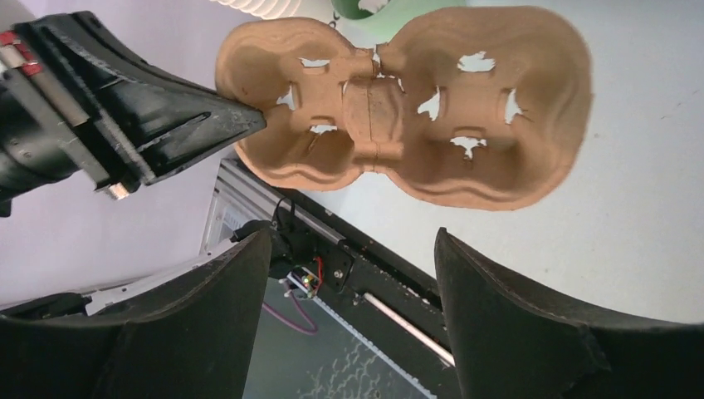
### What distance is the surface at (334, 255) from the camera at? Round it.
around 61cm

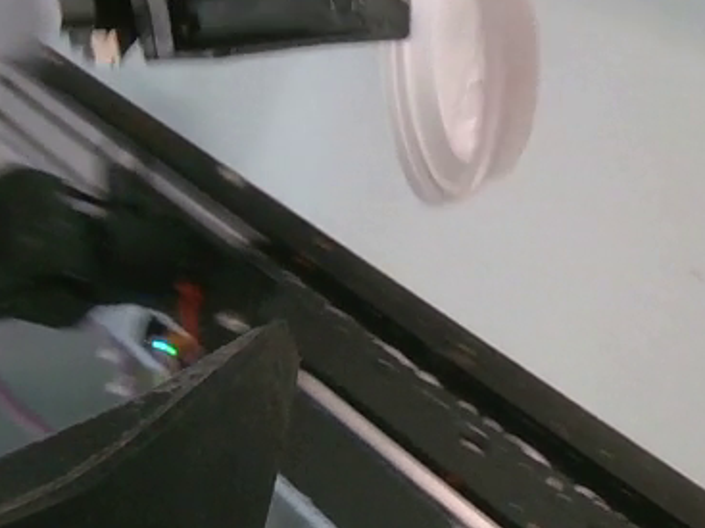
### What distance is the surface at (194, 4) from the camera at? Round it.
around 28cm

